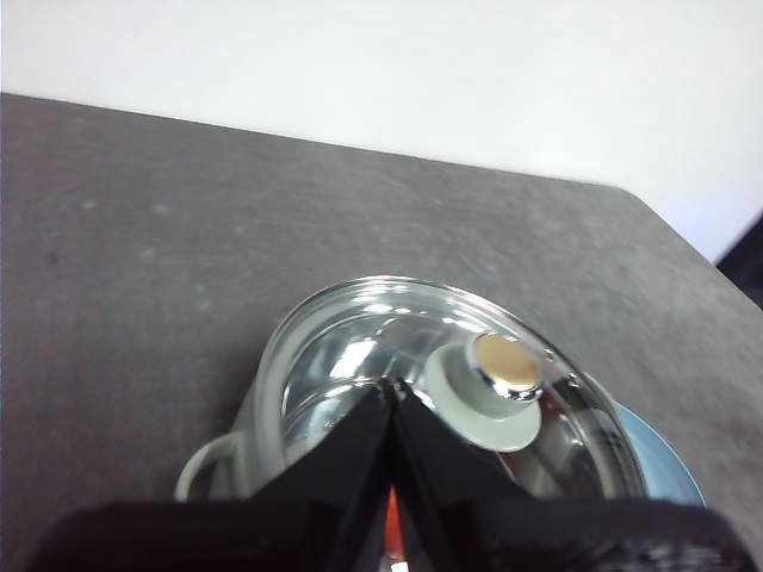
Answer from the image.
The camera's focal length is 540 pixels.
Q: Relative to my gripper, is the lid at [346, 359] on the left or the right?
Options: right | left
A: left
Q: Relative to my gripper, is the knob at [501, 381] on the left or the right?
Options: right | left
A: right
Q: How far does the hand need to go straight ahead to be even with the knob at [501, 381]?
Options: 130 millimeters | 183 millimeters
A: 130 millimeters
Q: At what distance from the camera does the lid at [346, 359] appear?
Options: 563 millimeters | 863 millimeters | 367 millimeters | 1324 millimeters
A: 367 millimeters
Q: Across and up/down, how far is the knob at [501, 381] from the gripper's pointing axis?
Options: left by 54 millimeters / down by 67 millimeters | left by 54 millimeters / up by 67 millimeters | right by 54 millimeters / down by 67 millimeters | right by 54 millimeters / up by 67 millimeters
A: right by 54 millimeters / down by 67 millimeters
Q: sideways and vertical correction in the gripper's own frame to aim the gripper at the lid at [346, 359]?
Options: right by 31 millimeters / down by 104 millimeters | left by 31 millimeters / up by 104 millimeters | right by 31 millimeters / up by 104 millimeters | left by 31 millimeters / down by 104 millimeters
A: left by 31 millimeters / down by 104 millimeters
